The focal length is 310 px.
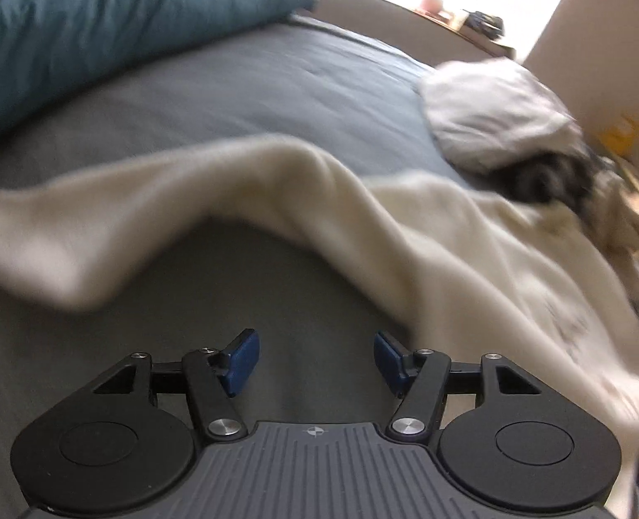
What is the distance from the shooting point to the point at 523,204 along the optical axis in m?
0.348

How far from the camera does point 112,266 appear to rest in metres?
0.147

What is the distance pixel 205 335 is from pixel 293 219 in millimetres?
93

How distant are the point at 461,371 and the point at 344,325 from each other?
0.349 ft

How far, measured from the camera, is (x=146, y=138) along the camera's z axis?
23.7cm

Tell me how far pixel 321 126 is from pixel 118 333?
289 millimetres

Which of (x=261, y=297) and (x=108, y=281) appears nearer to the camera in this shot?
(x=108, y=281)

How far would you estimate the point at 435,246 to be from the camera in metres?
0.197

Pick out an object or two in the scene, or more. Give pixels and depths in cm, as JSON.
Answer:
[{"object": "grey bed cover", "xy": [232, 99], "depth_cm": 31.4}, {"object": "cream long-sleeved garment", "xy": [461, 240], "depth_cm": 23.0}]

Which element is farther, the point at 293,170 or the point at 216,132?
the point at 216,132

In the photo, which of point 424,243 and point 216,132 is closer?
point 424,243

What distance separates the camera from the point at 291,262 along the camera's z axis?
208 millimetres

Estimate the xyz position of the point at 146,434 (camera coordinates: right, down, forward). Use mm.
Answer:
(-37, 37, 51)

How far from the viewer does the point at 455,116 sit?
15.51 inches

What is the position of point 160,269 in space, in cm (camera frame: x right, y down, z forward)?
(-9.9, 0.6, 17.5)

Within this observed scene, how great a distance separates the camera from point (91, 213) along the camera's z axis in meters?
0.168

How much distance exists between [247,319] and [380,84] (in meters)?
0.502

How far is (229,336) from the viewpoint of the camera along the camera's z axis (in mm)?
167
